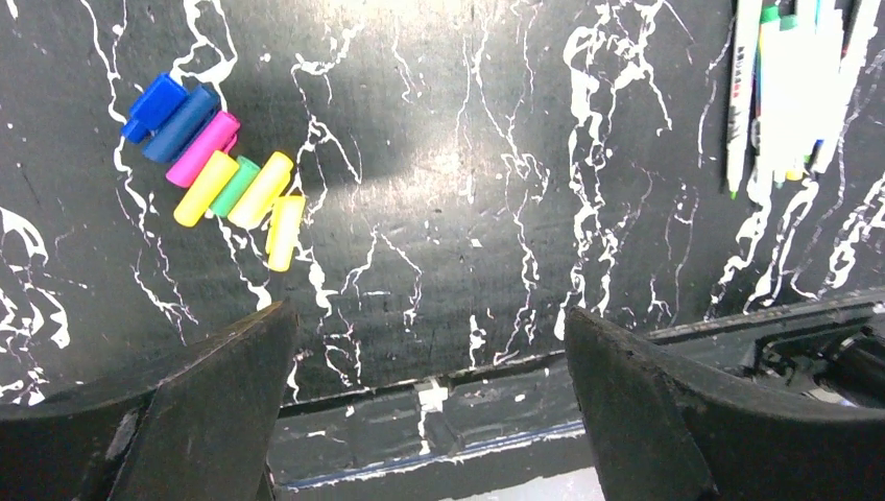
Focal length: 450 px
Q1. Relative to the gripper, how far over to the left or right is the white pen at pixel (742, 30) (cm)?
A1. Right 18.0 cm.

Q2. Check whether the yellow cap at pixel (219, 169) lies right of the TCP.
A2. No.

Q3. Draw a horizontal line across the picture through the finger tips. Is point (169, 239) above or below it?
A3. Above.

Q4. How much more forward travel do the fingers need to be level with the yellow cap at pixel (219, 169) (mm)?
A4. 85 mm.

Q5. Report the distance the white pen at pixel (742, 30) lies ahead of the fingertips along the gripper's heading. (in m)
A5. 0.186 m.

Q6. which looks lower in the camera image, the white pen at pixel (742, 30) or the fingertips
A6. The fingertips.

